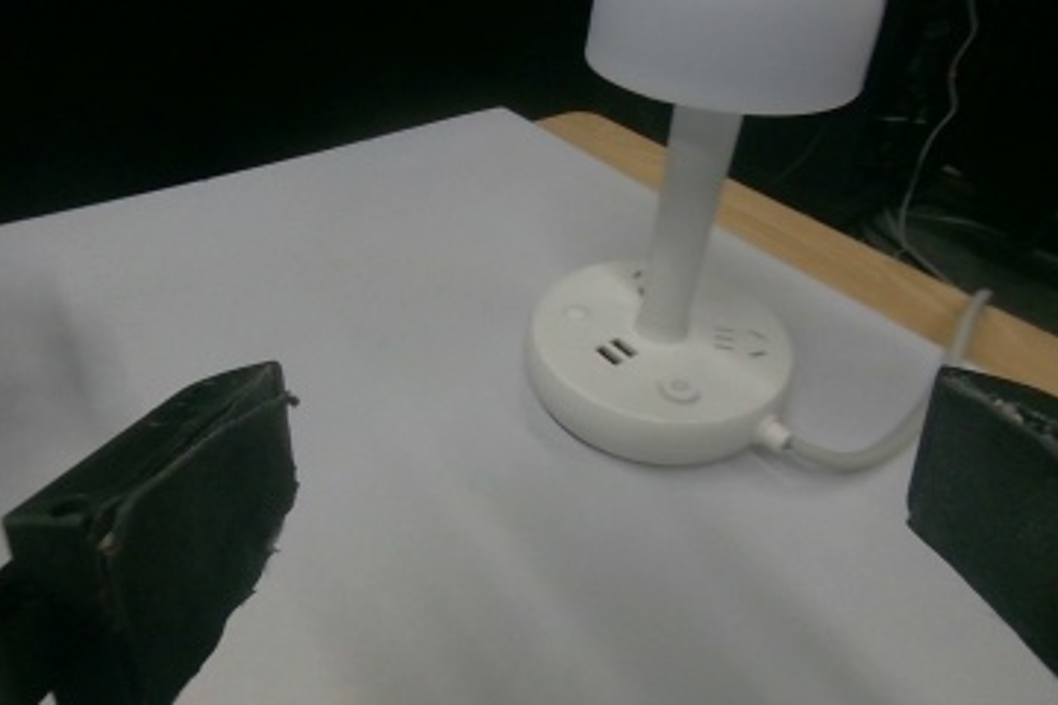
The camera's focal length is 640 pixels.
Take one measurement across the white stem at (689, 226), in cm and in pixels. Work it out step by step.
Physical size: about 2.0 cm
Opposite edges: (657, 221), (709, 230)
Size in the image = sqrt((709 - 657)^2 + (230 - 221)^2) = 53 px
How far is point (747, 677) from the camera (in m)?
0.199
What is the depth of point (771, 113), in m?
0.183
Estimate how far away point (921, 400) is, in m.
0.294
